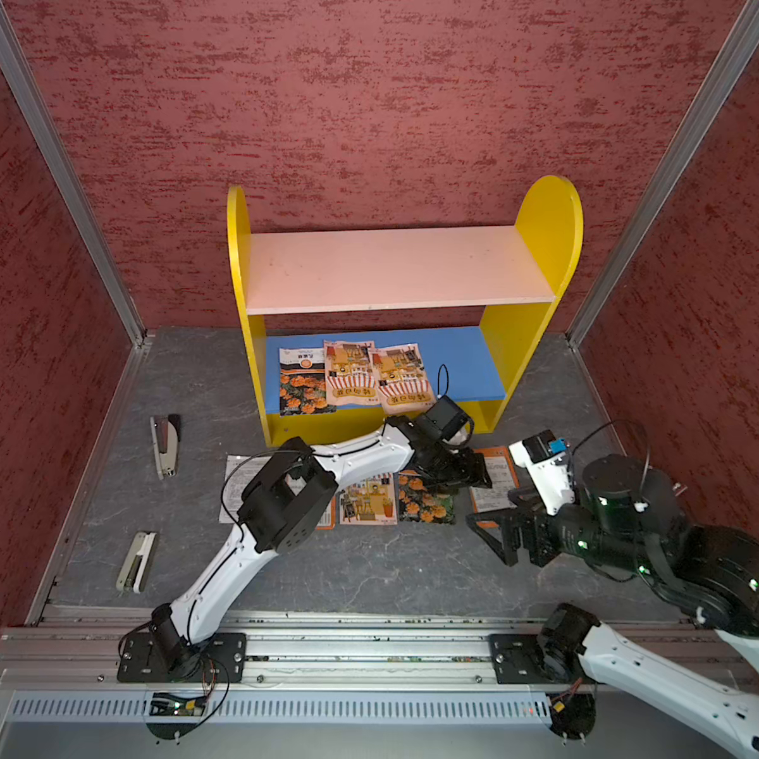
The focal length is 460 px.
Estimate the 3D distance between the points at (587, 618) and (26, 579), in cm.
94.6
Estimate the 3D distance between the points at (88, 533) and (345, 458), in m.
0.60
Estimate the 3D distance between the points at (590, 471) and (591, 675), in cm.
36.2
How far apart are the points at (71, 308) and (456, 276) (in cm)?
78.5
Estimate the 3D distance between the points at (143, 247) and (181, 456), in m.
0.49
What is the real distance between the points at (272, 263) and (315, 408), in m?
0.29
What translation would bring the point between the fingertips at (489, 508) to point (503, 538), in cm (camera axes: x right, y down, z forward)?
-1.6, 0.7, -9.7
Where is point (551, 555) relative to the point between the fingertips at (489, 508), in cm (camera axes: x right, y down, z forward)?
4.3, 2.9, -9.1
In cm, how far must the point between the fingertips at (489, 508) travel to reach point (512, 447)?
11.2
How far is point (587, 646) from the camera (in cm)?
63.4
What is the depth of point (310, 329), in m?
1.26
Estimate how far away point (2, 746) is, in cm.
69.4
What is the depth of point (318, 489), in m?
0.56
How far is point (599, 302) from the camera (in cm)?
116.0
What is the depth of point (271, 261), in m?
0.77
